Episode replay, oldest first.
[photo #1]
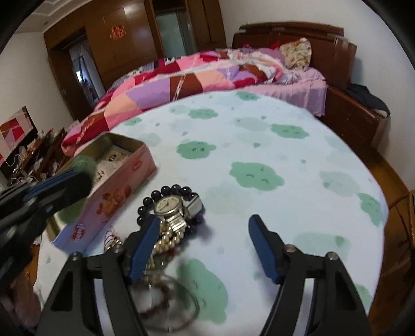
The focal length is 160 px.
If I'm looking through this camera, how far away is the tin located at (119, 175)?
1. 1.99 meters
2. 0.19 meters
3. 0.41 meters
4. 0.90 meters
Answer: 2
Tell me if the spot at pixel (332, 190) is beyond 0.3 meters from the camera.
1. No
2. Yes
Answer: 1
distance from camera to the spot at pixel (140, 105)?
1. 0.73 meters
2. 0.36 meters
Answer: 1
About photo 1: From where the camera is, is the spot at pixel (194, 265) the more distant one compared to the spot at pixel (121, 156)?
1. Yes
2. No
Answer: 2
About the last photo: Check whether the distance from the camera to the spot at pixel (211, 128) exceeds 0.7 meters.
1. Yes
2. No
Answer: 2
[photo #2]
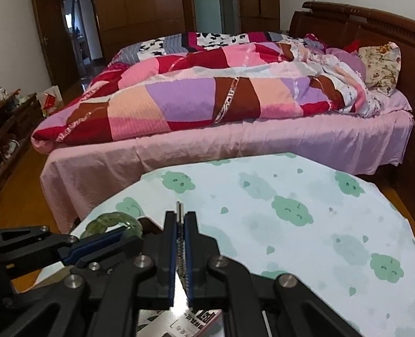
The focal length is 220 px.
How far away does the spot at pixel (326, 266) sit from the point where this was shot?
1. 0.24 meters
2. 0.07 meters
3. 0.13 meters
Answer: 1
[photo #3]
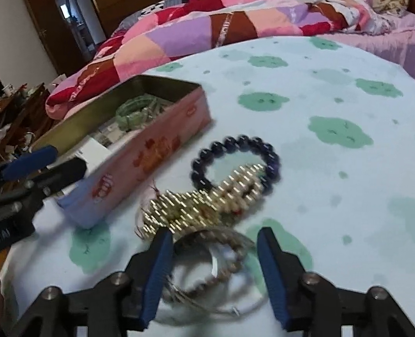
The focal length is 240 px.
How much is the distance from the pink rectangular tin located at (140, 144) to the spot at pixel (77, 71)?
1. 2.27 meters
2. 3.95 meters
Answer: 2
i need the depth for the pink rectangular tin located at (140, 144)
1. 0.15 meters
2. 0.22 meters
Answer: 2
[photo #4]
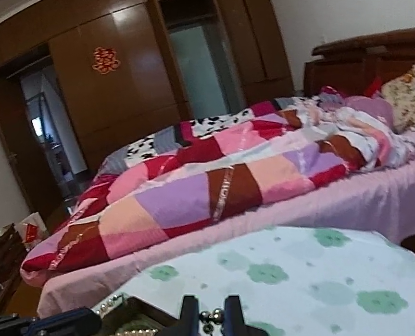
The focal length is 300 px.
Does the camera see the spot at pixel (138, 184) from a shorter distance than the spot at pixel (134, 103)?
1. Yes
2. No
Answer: 1
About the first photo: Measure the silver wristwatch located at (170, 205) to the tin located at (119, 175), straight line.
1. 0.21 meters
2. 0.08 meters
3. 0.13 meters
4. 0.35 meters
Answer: 2
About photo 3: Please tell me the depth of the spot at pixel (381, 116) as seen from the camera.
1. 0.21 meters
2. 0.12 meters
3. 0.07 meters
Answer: 1
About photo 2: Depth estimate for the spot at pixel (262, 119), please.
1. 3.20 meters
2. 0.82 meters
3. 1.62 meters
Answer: 2
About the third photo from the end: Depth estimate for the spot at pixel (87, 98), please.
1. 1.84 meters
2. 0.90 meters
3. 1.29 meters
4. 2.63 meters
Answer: 2
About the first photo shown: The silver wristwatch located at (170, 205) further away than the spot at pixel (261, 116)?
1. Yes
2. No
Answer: 2
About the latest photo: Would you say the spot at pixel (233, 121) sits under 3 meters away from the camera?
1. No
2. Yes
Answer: 2
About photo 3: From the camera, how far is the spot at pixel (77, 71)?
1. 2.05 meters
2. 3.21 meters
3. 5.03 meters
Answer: 2
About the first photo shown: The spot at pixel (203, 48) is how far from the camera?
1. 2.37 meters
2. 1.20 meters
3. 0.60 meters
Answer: 1
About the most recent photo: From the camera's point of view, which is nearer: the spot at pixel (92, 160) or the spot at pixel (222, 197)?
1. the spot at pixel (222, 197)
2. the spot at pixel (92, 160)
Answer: 1
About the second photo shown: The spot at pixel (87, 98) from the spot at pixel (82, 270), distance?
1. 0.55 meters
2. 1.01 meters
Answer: 2
